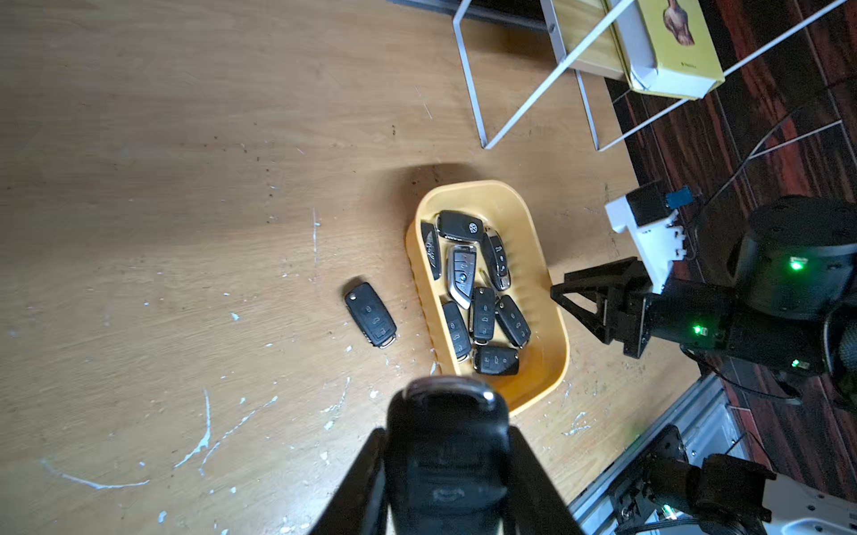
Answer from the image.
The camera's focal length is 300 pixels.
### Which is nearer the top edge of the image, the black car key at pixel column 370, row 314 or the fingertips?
the black car key at pixel column 370, row 314

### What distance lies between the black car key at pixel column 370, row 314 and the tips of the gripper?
237 millimetres

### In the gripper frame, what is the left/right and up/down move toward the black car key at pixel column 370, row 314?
73 millimetres left and 97 millimetres down

